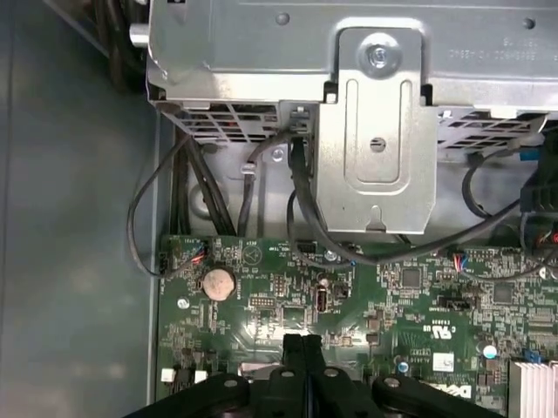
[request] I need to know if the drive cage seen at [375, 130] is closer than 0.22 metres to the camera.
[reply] yes
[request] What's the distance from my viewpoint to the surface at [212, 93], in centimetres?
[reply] Somewhere near 14.5 centimetres.
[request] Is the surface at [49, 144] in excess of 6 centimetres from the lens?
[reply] yes
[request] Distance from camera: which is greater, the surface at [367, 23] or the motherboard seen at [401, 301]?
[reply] The motherboard seen at [401, 301] is the farther one.
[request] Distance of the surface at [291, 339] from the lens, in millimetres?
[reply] About 146 millimetres.
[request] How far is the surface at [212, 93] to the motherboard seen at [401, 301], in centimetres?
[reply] That's roughly 16.8 centimetres.
